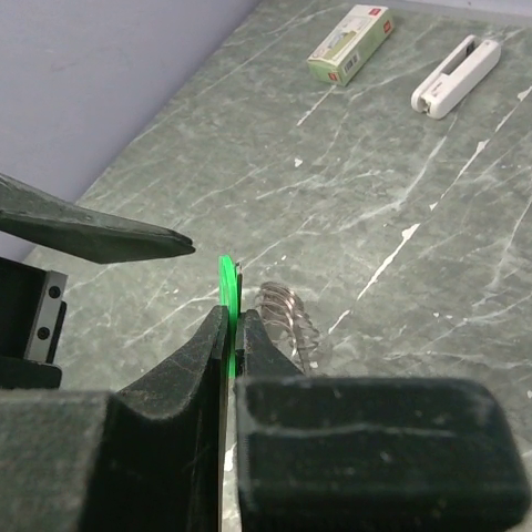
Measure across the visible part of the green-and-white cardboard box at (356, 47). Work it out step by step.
Real size ≈ 6.0 cm
Endpoints: (335, 28), (368, 58)
Size in the image = sqrt((368 - 335)^2 + (58 - 28)^2) = 45 px
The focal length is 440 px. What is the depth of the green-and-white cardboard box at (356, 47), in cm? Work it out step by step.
Depth = focal length * real size / size in the image = 440 * 6.0 / 45 = 58.7 cm
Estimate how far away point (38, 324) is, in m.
0.199
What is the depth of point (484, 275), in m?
0.388
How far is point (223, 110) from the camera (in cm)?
67.0
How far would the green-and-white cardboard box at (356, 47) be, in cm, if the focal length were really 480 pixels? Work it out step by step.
Depth = focal length * real size / size in the image = 480 * 6.0 / 45 = 64.0 cm
